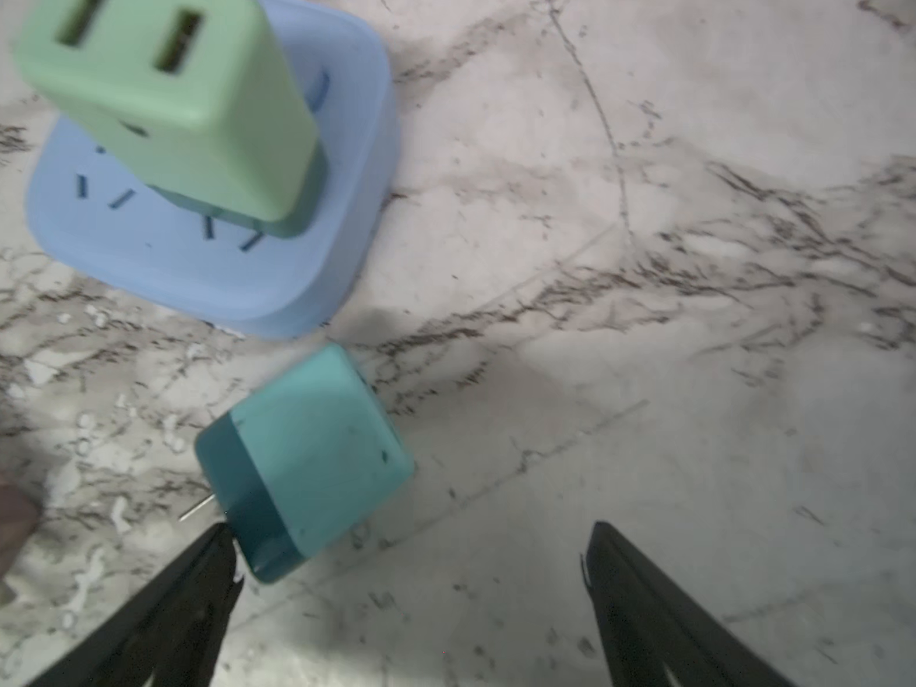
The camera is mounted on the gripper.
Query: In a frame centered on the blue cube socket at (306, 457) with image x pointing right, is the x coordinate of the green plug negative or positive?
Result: Negative
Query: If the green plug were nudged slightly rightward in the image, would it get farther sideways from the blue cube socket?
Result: No
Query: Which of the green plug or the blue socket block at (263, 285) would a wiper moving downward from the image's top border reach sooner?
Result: The green plug
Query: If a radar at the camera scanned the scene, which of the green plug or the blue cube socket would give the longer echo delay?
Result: The blue cube socket
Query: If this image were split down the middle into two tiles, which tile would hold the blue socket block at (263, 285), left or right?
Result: Left
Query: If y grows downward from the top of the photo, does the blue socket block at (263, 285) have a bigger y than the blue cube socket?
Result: No
